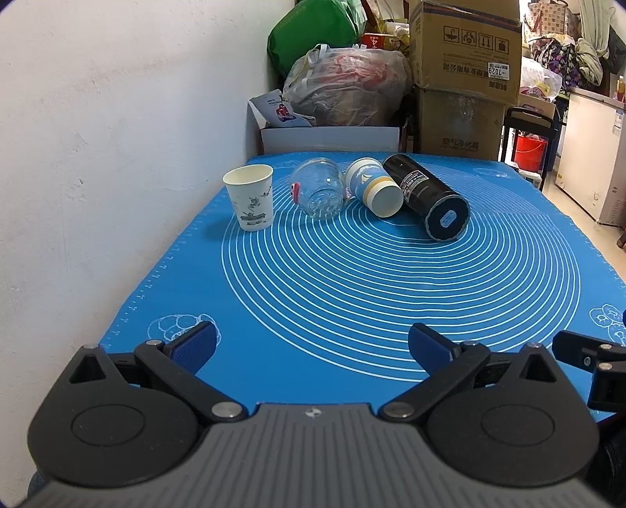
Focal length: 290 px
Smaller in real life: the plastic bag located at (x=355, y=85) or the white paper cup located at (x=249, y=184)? white paper cup
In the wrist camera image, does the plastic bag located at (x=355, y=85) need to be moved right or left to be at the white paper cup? left
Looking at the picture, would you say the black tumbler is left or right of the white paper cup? right
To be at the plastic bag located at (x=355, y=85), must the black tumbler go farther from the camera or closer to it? farther
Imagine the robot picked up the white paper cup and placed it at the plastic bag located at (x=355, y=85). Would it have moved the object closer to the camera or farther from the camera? farther
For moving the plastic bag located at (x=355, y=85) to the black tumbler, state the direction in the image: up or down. down
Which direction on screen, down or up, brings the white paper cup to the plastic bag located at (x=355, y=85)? up
